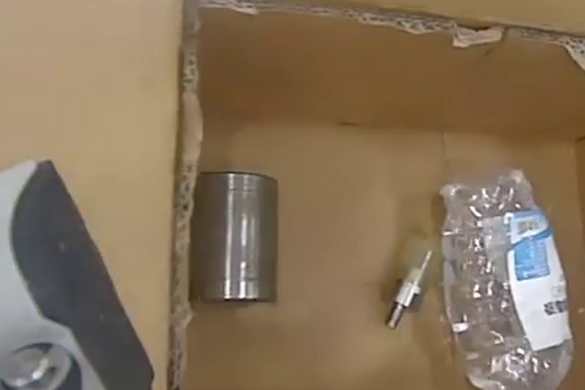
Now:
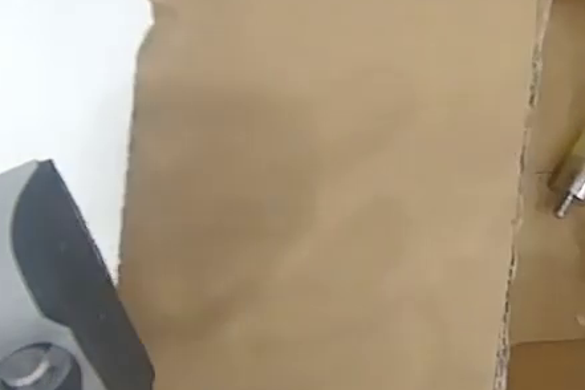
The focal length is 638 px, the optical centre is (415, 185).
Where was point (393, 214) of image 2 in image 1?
hidden
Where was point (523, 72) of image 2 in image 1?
[162, 184]
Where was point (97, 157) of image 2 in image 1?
out of view
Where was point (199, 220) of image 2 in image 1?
out of view
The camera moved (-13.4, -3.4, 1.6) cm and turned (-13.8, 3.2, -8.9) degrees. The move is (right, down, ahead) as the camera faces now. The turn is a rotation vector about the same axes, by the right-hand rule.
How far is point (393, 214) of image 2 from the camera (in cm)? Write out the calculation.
Match in image 1: hidden, so can't triangulate
Depth ~ 17.4 cm
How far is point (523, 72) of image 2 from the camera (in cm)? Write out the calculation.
Match in image 1: (162, 184)
Lens distortion: small
Without the rotation = (162, 184) rotated by (13.8, -3.2, 8.9) degrees = (125, -20)
Parallax in x = 125 - 523 = -398 px
Pixels from centre = 125 - 415 = -290 px
Depth = (focal length * move right - pixels from centre * move ahead) / parallax = (638 * (-13.4) - (-290) * 1.6) / (-398) = (-8549.2 - (-464)) / (-398) = -8085.2 / (-398) = 20.3 cm
